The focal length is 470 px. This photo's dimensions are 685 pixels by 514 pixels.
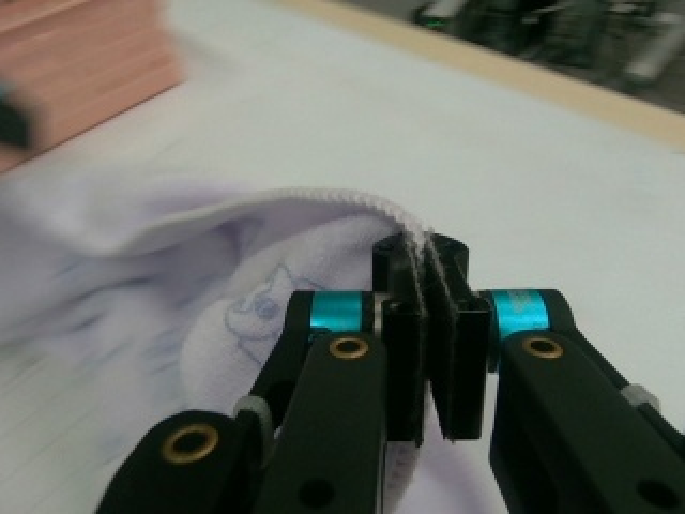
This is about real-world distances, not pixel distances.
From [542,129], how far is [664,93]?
1440mm

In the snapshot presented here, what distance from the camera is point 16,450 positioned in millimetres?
201

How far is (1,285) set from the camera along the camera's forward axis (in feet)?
0.86

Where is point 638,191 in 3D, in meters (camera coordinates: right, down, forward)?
(0.175, -0.039, 0.264)

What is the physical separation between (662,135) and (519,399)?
0.34 m

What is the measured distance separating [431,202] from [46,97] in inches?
10.58

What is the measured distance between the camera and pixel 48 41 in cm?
30.9

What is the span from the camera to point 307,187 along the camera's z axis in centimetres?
29.1

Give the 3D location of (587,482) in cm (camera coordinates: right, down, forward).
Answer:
(2.6, 2.4, 4.7)

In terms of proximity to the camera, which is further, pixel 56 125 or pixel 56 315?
pixel 56 125

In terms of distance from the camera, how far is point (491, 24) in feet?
5.33

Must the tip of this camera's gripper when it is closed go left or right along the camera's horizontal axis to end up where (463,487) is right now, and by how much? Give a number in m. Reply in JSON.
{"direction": "right", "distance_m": 0.031}

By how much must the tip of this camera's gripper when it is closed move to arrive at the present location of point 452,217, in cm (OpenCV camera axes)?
(4.8, -2.9, 15.2)

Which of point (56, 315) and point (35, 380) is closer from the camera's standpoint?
point (35, 380)

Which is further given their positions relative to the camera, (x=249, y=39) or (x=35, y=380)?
(x=249, y=39)

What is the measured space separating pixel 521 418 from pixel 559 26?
1.74 metres

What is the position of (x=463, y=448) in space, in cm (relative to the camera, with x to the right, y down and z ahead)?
(4.8, 7.7, 18.3)

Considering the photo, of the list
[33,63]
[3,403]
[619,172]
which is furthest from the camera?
[33,63]

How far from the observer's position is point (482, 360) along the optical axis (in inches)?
3.18

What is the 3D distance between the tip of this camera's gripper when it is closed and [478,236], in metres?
0.15

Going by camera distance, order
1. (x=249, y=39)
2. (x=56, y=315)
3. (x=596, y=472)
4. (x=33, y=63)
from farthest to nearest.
1. (x=249, y=39)
2. (x=33, y=63)
3. (x=56, y=315)
4. (x=596, y=472)

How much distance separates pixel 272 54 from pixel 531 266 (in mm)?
295

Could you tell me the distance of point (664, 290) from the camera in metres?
0.22

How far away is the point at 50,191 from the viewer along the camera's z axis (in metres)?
0.31

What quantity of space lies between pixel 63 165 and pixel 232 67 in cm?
15.6

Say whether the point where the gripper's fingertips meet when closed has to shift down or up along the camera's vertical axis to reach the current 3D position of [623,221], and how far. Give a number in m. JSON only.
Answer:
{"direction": "up", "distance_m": 0.026}

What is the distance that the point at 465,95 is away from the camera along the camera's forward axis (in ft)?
1.13
